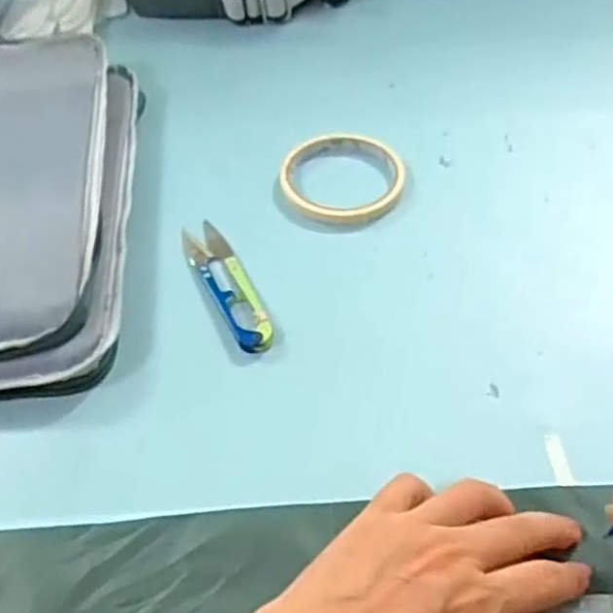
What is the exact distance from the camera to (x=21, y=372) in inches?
16.98

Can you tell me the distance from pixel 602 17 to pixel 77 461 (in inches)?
22.94

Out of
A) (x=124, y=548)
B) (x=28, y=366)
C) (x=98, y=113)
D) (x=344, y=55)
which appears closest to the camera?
(x=124, y=548)

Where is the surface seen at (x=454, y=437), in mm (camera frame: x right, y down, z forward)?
(82, 73, 414)

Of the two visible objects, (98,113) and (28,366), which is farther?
(98,113)

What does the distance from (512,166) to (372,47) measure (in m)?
0.189

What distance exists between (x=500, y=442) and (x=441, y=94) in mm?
321

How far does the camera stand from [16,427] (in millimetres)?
428

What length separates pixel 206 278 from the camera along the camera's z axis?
1.604 ft

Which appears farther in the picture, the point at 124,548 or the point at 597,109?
the point at 597,109

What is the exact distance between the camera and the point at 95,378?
444 millimetres

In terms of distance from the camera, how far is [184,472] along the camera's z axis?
419 millimetres

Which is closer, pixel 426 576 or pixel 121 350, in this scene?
pixel 426 576

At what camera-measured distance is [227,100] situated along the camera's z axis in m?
0.620

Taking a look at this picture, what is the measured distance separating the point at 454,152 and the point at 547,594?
0.345 m

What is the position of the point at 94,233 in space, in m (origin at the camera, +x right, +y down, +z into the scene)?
(-0.132, -0.046, 0.481)

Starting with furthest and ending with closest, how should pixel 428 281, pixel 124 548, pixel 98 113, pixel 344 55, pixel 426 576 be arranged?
pixel 344 55 → pixel 98 113 → pixel 428 281 → pixel 124 548 → pixel 426 576

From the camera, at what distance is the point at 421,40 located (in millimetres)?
661

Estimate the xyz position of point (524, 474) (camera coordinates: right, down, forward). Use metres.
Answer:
(0.116, 0.089, 0.393)

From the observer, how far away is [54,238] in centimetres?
47.5

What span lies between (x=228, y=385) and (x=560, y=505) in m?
0.196

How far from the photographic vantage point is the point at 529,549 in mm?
335

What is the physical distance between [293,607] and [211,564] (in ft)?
0.262
